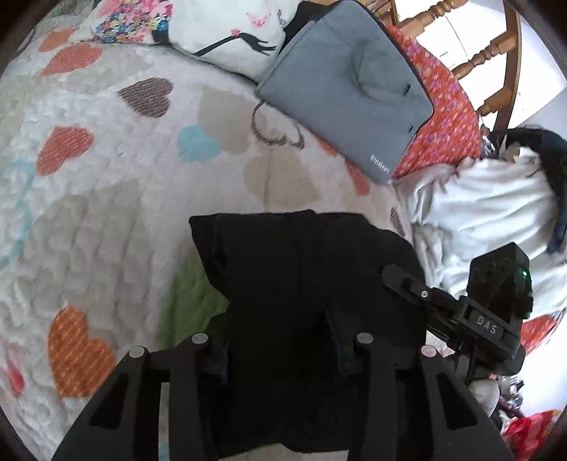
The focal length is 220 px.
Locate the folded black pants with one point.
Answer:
(301, 269)

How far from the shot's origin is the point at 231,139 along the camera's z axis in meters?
0.232

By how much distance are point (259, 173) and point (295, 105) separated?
17.9 cm

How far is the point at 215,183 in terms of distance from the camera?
7.77 inches

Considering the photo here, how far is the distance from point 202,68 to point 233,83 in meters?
0.057

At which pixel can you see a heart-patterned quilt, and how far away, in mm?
(106, 177), 130 mm

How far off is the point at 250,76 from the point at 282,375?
0.391 meters

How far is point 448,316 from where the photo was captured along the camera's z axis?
0.369 ft

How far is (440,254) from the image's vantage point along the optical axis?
1.599 feet

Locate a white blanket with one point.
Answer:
(488, 212)

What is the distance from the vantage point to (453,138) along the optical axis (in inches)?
17.89

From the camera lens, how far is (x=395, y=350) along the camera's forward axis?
79 mm

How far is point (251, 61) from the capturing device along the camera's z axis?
0.256 m

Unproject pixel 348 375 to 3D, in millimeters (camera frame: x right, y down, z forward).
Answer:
(25, 51, 68)

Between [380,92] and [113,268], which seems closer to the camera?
[113,268]

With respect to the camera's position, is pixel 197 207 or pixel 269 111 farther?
pixel 269 111

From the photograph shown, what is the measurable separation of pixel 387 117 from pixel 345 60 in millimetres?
163

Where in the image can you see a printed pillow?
(220, 32)

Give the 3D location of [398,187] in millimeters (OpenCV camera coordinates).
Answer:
(369, -165, 613)

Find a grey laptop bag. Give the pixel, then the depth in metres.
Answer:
[347,88], 0.318 metres

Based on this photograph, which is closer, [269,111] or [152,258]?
[152,258]

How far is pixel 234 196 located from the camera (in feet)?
0.670
